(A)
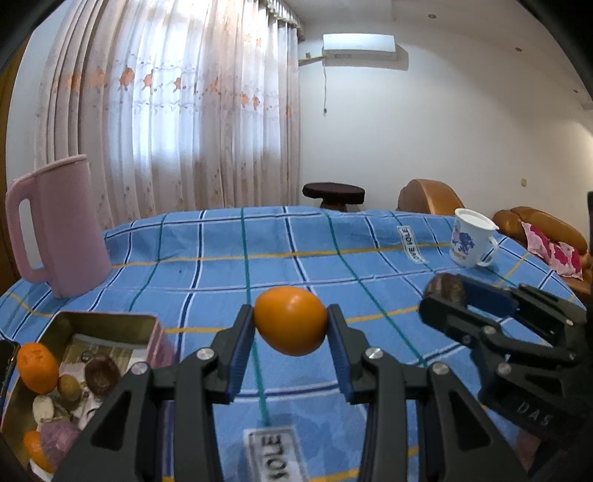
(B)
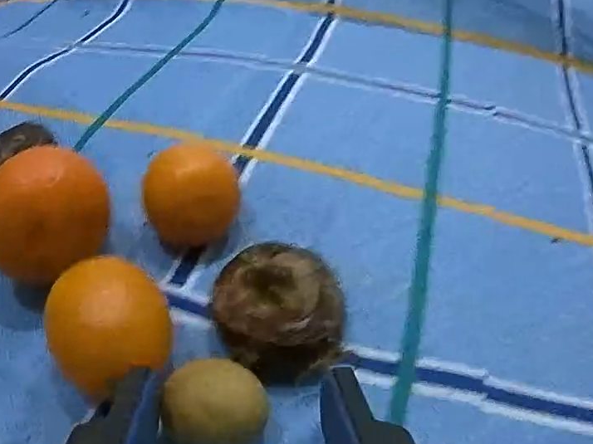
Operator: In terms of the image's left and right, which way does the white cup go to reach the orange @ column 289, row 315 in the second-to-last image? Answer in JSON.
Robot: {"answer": "left"}
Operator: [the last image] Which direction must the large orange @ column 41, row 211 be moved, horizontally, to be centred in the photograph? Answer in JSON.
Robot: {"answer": "right"}
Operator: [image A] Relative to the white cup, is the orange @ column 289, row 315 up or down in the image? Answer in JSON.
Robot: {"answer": "down"}
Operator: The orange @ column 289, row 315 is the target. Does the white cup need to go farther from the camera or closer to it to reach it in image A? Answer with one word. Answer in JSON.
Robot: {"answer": "closer"}
